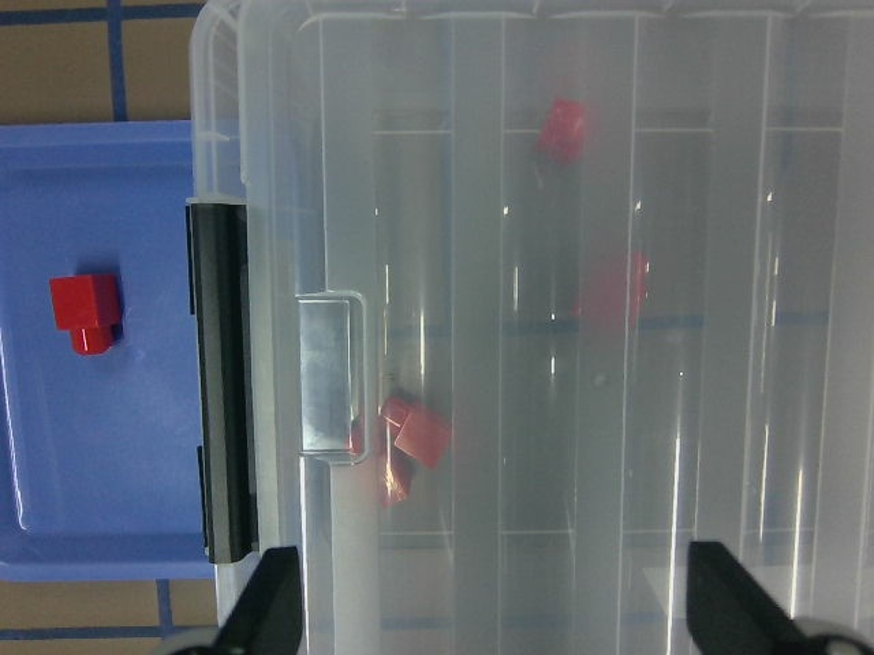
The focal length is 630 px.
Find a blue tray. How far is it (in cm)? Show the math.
Pixel: (99, 430)
Endpoints: (93, 125), (105, 578)
Size in pixels = √((105 - 93)² + (578 - 125)²) = 453 px
True size ≈ 33.5 cm
Depth = focal length × true size / size in pixels = 630 × 33.5 / 453 = 46.6 cm
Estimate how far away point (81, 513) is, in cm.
49.3
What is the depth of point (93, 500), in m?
0.492
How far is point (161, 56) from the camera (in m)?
0.453
